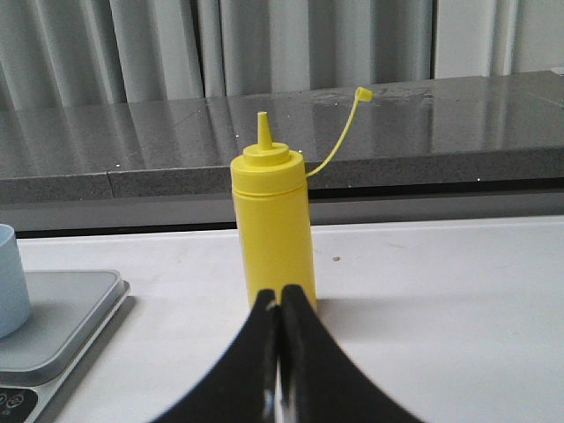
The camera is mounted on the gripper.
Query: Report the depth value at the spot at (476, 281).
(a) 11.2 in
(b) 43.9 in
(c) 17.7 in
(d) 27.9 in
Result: (c) 17.7 in
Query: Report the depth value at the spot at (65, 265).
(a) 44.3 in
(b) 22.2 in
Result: (b) 22.2 in
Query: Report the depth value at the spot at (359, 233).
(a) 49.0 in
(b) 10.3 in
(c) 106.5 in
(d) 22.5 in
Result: (d) 22.5 in
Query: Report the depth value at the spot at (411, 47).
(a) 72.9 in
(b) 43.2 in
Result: (b) 43.2 in
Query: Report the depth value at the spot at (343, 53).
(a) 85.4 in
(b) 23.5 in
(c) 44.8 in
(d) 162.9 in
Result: (c) 44.8 in
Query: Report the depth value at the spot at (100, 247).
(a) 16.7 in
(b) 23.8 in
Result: (b) 23.8 in
